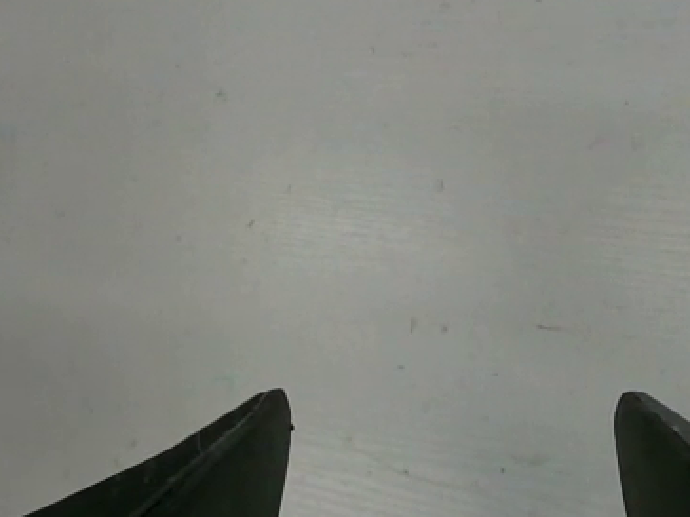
- From where the camera is, is the spot at pixel (x=392, y=134) the more distant one compared to the spot at pixel (x=670, y=293)?
- Yes.
- How much distance separates the camera from the spot at pixel (x=594, y=40), in inches?
- The depth is 12.6 inches.
- Less than 8 inches from the camera: is that where the spot at pixel (x=208, y=508) is?
- Yes.
- The spot at pixel (x=208, y=508) and the spot at pixel (x=46, y=358): distance, in inches?
- Roughly 14.5 inches in a straight line.
- I'd like to know which is nearer the camera: the spot at pixel (x=46, y=358) or the spot at pixel (x=517, y=346).
- The spot at pixel (x=517, y=346), I think.
- Tell me how far into the scene the spot at pixel (x=379, y=375) sits, measured from the camera. Give it in inches.
- I'd estimate 13.7 inches.
